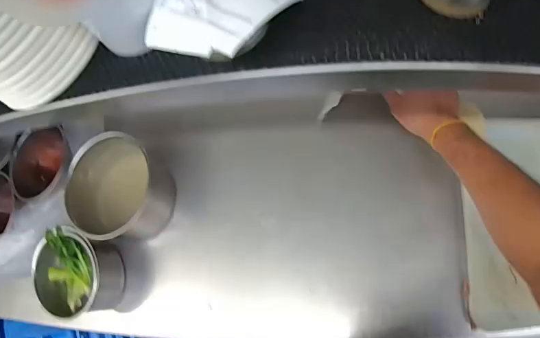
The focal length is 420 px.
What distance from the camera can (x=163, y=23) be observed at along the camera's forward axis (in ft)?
0.923

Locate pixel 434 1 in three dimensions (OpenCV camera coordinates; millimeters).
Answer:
(115, -124, 272)

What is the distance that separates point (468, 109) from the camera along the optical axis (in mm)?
617

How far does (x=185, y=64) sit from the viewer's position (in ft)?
1.032

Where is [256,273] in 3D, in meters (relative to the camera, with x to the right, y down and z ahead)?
(-0.024, 0.172, 0.686)

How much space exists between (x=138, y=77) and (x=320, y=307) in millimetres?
472

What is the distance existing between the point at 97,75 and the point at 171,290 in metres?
0.477

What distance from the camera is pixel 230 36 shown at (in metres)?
0.249

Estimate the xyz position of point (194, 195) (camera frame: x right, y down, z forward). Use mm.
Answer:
(-135, 45, 747)

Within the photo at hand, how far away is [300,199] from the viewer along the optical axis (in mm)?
696

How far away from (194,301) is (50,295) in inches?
11.05

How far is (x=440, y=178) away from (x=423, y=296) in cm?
19.1

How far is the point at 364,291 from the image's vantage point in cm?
63.0

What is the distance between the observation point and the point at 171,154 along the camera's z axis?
2.532ft

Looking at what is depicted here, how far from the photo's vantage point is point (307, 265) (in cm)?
66.6

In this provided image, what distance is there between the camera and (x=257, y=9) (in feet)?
0.847
